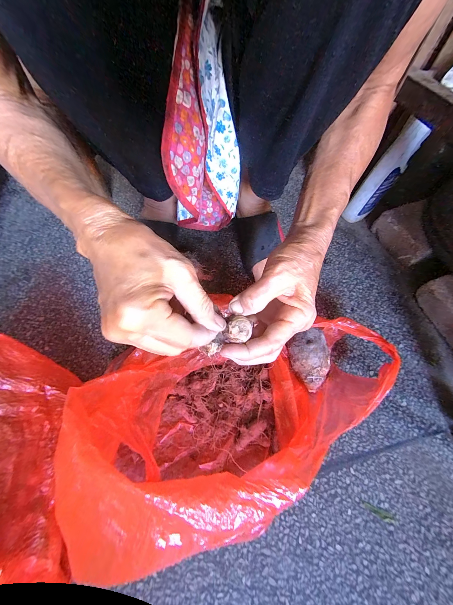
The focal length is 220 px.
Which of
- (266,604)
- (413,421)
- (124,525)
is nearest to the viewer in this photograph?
(124,525)

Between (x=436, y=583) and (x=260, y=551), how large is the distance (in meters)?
0.191

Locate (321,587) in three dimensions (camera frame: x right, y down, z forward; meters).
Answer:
(0.103, 0.308, 0.237)

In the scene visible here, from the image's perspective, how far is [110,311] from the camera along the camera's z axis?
0.452 feet

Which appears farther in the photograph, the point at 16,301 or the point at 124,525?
the point at 16,301

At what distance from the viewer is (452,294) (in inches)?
13.40

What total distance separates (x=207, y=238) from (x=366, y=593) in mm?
535

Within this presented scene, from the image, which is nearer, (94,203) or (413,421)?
(94,203)

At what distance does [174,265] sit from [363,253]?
425 mm

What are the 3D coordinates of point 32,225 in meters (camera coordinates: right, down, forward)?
(-0.412, -0.164, 0.465)

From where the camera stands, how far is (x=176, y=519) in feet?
0.474

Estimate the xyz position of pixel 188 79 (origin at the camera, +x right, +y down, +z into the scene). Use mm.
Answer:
(-31, -186, 183)

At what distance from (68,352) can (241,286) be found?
30.6 centimetres

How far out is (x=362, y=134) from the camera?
22.8 cm

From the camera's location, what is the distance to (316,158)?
0.812 feet

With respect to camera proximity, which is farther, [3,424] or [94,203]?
[3,424]

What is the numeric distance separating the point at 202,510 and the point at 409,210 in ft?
1.790

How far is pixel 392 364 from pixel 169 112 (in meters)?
0.354

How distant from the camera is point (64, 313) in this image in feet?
1.225

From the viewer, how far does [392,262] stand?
0.417 meters

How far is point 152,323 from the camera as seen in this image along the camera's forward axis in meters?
0.140

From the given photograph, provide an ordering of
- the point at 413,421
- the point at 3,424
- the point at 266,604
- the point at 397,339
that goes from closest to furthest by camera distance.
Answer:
the point at 3,424 < the point at 266,604 < the point at 413,421 < the point at 397,339

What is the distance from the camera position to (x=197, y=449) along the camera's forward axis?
288 mm
